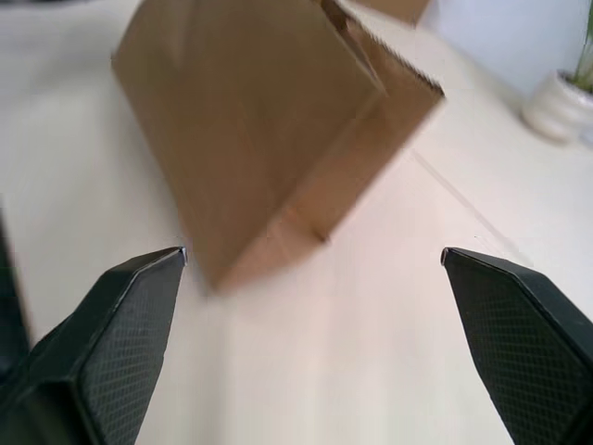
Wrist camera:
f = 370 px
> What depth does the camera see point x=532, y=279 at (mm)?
That's 71 millimeters.
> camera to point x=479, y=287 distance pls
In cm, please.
Estimated at 8 centimeters.
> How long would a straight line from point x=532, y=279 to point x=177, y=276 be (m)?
Around 0.08 meters.
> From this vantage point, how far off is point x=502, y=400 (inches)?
3 inches or so.
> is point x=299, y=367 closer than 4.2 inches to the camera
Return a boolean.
False
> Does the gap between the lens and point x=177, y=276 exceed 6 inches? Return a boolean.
False
